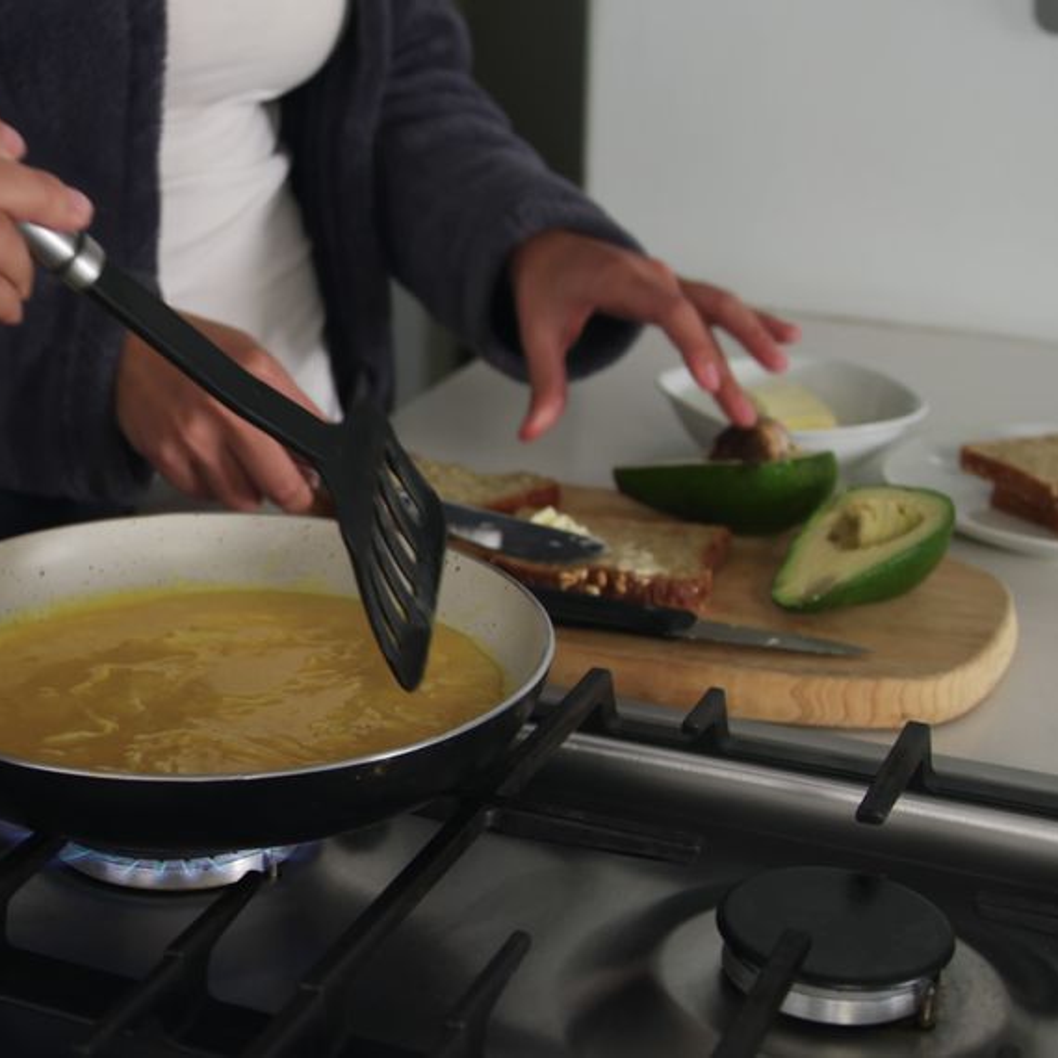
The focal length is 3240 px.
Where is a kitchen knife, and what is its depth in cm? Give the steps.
Location: (678, 624)
Endpoints: (531, 593), (867, 652)
Apparent span = sqrt((867 - 531)**2 + (652 - 593)**2) = 341 px
Actual span ~ 14.8 cm
Depth = focal length * actual span / apparent span = 3240 * 14.8 / 341 = 140.6 cm
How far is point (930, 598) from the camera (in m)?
1.445
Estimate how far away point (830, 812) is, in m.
1.228
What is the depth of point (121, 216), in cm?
160.1
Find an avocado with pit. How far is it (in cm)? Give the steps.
Location: (735, 489)
Endpoints: (615, 485), (836, 487)
Apparent span = sqrt((836 - 615)**2 + (487 - 485)**2) = 221 px
Actual span ~ 10.6 cm
Depth = focal length * actual span / apparent span = 3240 * 10.6 / 221 = 155.4 cm
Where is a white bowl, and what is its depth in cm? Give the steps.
Location: (832, 383)
Endpoints: (658, 387), (925, 412)
Apparent span = sqrt((925 - 658)**2 + (412 - 387)**2) = 268 px
Actual span ~ 14.4 cm
Depth = focal length * actual span / apparent span = 3240 * 14.4 / 268 = 174.1 cm
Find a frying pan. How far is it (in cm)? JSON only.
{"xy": [12, 778], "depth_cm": 114.6}
